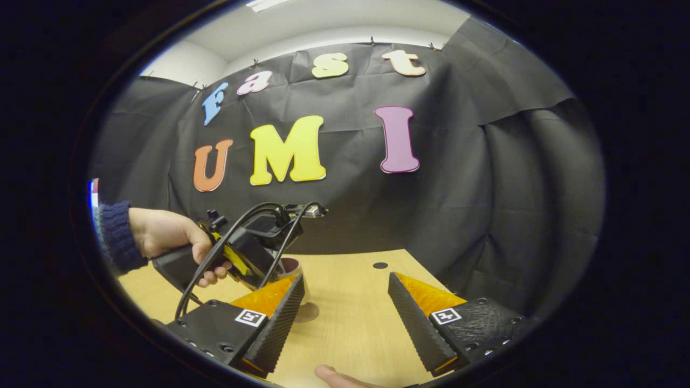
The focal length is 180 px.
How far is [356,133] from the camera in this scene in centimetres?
64.1

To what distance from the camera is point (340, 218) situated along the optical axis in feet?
2.240

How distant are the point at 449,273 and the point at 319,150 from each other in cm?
86.1

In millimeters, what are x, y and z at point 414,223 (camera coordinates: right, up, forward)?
(279, -115, 662)

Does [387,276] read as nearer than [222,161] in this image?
Yes

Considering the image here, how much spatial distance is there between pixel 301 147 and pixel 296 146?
2.1 centimetres

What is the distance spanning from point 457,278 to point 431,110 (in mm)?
890

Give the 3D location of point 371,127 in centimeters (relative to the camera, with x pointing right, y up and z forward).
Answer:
(9.9, 31.6, 62.5)

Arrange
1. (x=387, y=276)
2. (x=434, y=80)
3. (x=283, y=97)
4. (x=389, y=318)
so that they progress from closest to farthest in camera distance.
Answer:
1. (x=389, y=318)
2. (x=387, y=276)
3. (x=434, y=80)
4. (x=283, y=97)

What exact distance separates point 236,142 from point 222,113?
327 millimetres

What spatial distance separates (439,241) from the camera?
63.9 centimetres

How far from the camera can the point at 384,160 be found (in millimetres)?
622

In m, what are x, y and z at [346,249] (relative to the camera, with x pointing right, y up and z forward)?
(0.002, -0.245, 0.709)

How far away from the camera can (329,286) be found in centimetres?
45.1

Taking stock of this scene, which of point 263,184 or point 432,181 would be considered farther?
point 263,184

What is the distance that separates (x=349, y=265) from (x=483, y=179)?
2.202 feet

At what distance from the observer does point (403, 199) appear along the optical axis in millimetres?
648

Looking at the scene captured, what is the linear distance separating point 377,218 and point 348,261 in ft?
0.731

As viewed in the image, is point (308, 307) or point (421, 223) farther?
point (421, 223)

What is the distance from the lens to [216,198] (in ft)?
2.331

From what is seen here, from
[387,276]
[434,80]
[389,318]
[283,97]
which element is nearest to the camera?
[389,318]

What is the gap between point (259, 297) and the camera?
3.65 inches

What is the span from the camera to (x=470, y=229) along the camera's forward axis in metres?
0.594
